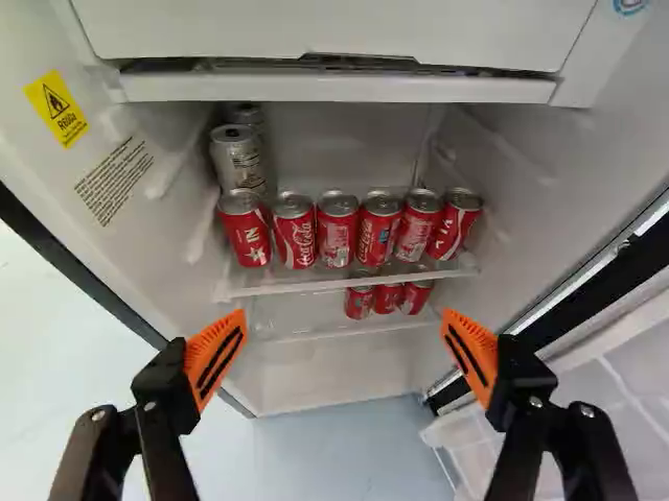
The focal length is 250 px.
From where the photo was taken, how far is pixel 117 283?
179mm

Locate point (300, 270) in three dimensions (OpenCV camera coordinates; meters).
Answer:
(-0.067, 0.014, 0.372)

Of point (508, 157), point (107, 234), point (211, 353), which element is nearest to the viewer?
point (211, 353)

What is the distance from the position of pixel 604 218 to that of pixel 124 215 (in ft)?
1.312

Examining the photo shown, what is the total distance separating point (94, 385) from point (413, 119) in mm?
944

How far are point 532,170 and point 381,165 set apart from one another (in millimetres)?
308

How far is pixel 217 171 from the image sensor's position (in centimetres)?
32.5

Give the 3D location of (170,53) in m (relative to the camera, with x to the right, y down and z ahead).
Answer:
(-0.108, -0.129, 0.150)

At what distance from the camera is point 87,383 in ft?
1.923

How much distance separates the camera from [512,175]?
31.1cm

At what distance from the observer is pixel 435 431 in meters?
0.471

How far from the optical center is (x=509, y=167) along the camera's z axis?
312 mm

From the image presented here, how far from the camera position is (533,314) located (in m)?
0.318

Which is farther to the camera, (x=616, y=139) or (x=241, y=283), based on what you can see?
(x=241, y=283)

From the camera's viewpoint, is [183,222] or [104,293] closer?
[104,293]

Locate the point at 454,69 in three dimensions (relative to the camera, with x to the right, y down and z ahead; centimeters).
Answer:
(9.0, -15.9, 20.3)

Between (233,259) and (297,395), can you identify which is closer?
(233,259)

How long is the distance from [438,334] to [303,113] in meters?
0.509

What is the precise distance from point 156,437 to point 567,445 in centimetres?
16.5

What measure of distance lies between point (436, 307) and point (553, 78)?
0.405 meters

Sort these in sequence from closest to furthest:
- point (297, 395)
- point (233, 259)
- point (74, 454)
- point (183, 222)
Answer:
point (74, 454)
point (183, 222)
point (233, 259)
point (297, 395)

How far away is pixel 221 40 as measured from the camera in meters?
0.149

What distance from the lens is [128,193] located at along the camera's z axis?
0.184 meters
